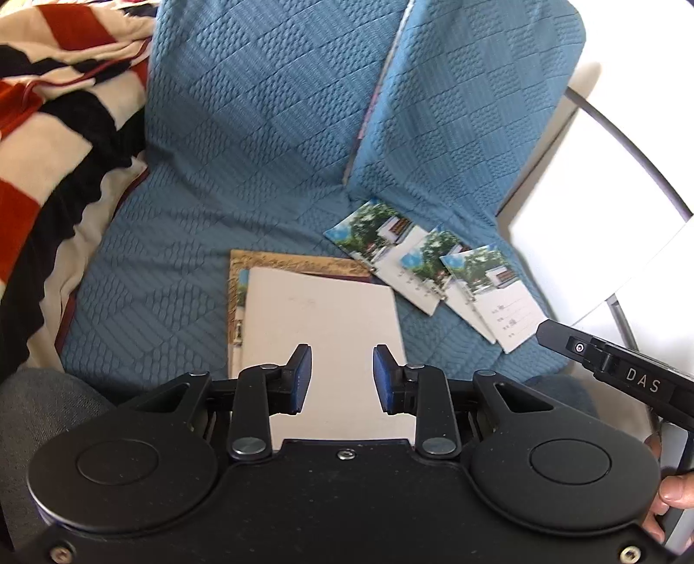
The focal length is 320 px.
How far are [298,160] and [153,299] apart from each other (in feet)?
1.129

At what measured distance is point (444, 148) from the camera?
58.0 centimetres

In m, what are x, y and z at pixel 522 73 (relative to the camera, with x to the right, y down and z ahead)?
(0.352, -0.403, 0.479)

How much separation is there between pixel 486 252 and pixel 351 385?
419 mm

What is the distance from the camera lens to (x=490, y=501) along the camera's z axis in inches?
1.66

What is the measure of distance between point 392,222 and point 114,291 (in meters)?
0.456

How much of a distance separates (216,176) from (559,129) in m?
0.813

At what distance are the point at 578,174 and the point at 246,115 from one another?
709 millimetres

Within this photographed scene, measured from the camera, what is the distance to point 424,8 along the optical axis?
369mm

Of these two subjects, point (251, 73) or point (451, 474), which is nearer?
point (451, 474)

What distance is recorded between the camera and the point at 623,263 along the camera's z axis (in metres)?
0.464

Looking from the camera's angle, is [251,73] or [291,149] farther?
[291,149]

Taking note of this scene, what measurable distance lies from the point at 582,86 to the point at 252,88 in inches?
30.13

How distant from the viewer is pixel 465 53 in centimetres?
44.2

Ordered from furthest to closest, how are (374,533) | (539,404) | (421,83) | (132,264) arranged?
1. (421,83)
2. (132,264)
3. (539,404)
4. (374,533)

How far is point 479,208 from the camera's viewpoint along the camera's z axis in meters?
0.681

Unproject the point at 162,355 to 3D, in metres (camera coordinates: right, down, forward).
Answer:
(-0.201, 0.087, 0.307)

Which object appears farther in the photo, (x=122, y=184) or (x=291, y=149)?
(x=291, y=149)

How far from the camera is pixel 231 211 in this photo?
0.462 m

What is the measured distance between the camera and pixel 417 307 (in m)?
0.463

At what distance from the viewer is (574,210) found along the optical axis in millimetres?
585

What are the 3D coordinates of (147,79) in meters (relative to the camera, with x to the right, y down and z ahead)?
(-0.329, -0.326, 0.387)

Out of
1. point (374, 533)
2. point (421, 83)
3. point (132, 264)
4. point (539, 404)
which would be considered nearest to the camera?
point (374, 533)
